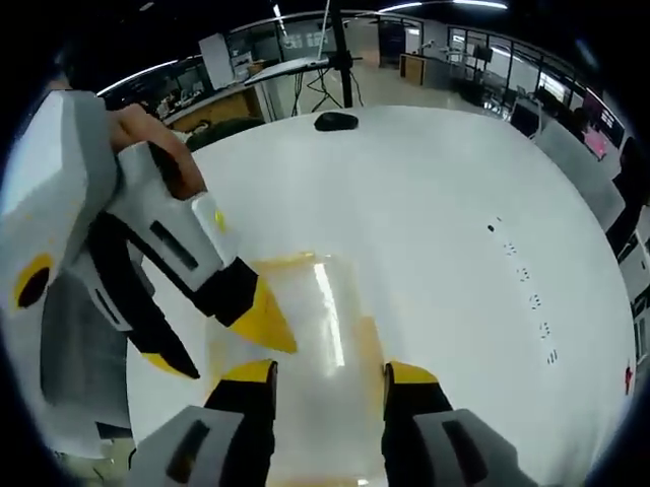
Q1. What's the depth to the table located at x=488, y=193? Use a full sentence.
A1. The camera is separated from the table located at x=488, y=193 by 28 cm.

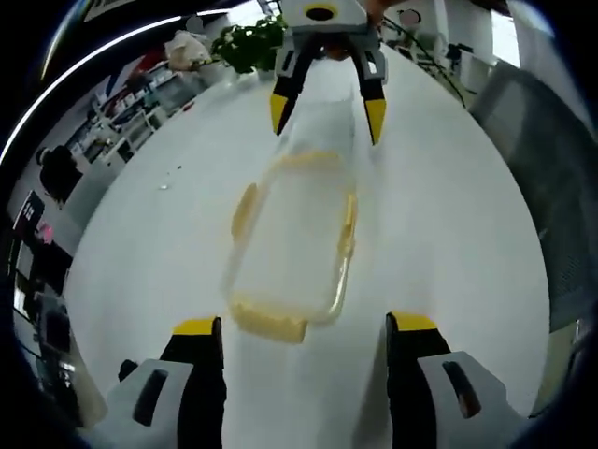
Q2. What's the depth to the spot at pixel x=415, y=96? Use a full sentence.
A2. The camera is separated from the spot at pixel x=415, y=96 by 31 cm.

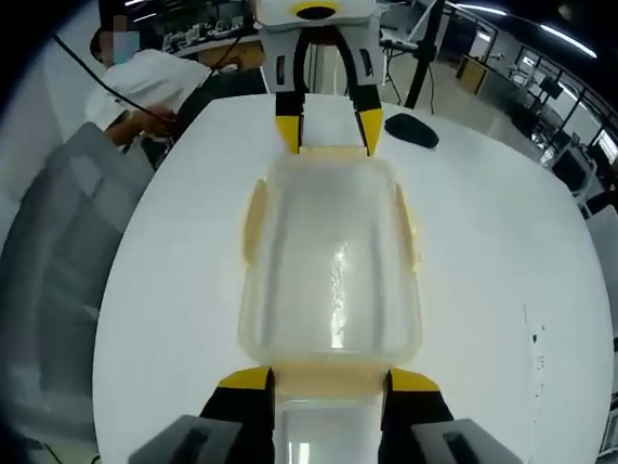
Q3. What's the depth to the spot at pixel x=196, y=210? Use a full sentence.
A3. The camera is separated from the spot at pixel x=196, y=210 by 27 cm.

